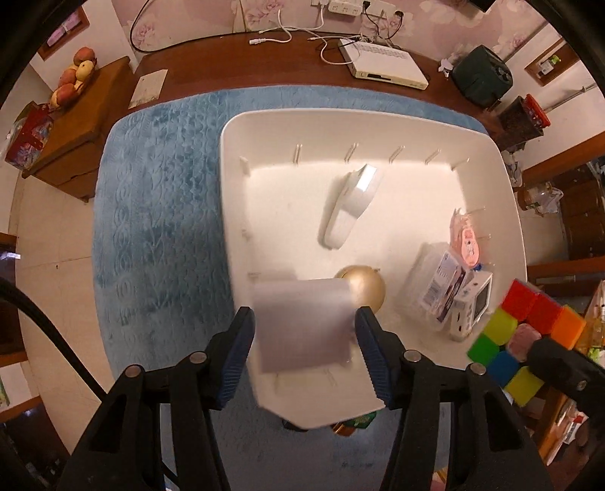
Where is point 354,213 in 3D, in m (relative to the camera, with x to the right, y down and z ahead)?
(0.047, -0.035, 0.205)

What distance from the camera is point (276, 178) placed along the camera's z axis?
23.6 centimetres

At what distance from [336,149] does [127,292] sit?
27.7 centimetres

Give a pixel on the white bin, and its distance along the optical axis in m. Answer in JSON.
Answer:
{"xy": [492, 159], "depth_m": 0.205}

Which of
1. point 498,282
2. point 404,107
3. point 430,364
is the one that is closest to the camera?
point 430,364

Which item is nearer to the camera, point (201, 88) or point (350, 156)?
point (350, 156)

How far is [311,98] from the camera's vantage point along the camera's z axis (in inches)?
10.05

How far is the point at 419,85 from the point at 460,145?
0.712 meters

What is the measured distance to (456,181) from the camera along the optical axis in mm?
272

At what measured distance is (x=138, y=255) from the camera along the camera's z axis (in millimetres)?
208

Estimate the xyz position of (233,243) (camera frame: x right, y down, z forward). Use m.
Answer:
(-0.046, -0.006, 0.150)

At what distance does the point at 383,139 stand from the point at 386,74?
2.223 ft

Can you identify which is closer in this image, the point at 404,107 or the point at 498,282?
the point at 498,282

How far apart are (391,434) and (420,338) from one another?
143 mm

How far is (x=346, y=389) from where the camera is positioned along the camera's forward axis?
0.585ft

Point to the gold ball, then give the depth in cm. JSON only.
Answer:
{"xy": [363, 287], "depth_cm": 22.3}

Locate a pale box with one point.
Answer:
[303,325]

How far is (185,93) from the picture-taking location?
0.545 m

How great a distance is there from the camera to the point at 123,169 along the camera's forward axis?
0.700ft

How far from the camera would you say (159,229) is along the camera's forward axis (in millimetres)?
215
